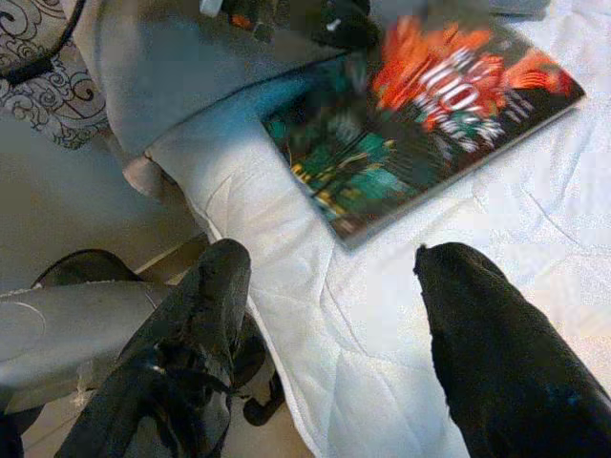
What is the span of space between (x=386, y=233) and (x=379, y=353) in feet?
0.252

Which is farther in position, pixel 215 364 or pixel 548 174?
pixel 548 174

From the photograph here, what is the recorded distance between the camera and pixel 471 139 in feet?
0.861

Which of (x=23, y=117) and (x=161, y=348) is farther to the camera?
(x=23, y=117)

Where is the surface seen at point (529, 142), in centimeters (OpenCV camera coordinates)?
(15.5, -5.8, 26.4)

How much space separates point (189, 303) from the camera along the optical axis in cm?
7.3

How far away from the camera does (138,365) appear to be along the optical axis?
60 mm

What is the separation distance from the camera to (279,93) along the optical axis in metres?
0.345

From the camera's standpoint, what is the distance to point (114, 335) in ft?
1.102

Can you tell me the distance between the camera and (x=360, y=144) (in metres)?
0.290

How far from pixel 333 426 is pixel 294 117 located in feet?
0.769

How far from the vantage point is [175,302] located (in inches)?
2.89

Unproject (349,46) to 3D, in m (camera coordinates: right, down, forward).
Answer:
(0.038, -0.146, 0.313)

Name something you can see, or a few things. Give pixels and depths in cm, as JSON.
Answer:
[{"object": "book", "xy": [430, 105], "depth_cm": 28.3}]

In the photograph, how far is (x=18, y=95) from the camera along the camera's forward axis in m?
0.394

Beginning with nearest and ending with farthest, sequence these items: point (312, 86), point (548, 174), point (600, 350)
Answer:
point (600, 350)
point (548, 174)
point (312, 86)

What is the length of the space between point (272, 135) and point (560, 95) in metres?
0.211

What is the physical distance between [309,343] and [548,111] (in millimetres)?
223
